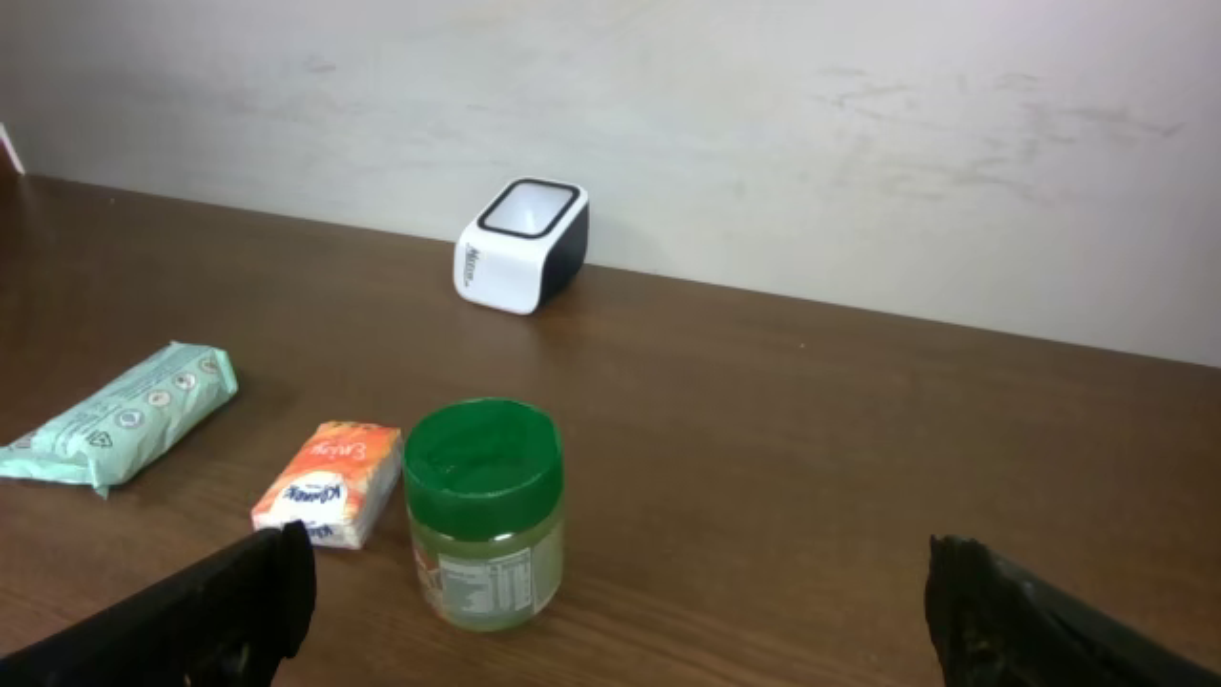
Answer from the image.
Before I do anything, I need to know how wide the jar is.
I'd put it at 6.2 centimetres.
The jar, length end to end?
I'd put the jar at 10.1 centimetres.
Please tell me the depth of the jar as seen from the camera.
The jar sits about 25.0 centimetres away.
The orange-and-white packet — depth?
31.1 centimetres.
